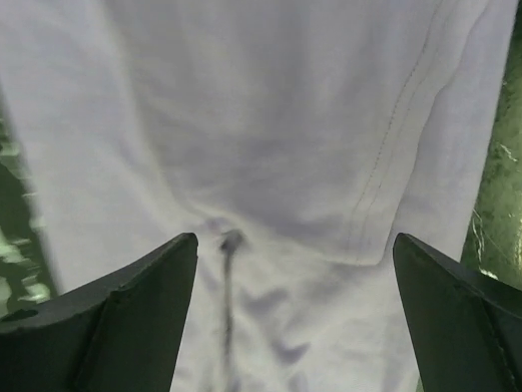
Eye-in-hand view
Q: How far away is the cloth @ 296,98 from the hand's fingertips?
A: Around 70 millimetres to the cloth @ 296,98.
